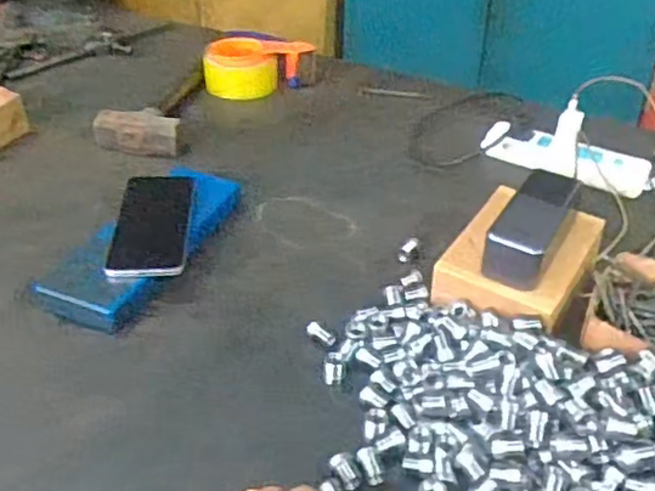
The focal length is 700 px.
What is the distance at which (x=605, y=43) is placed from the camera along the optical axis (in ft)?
7.273

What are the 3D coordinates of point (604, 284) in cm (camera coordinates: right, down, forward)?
(26.3, 3.7, 65.6)

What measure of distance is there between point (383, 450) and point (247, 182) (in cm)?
43.6

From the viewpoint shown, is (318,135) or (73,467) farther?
(318,135)

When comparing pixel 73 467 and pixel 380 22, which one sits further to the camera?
pixel 380 22

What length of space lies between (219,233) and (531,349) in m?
0.362

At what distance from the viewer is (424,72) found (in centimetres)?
239.9

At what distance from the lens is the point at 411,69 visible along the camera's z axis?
2.404m

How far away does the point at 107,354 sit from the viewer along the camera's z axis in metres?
0.629

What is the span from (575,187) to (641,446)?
270 mm

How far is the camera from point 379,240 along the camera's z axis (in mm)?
787

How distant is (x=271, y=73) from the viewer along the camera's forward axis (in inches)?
42.63

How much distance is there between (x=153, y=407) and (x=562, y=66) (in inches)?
81.56

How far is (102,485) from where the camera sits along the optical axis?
0.537 m

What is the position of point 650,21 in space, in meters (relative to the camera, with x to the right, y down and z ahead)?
(1.003, -0.696, 2.138)

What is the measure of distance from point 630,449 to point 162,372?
38.8 cm

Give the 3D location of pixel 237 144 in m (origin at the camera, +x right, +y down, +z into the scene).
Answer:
(-0.122, -0.138, 0.953)

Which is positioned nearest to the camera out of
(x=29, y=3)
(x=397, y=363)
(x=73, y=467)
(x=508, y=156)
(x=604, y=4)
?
(x=73, y=467)

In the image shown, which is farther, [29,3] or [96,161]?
[29,3]

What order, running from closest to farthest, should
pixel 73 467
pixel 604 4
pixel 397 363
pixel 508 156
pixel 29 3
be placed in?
pixel 73 467 → pixel 397 363 → pixel 508 156 → pixel 29 3 → pixel 604 4

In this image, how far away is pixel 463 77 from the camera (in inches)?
94.20

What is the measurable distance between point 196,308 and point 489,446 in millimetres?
308

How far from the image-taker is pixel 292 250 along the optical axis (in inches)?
30.24
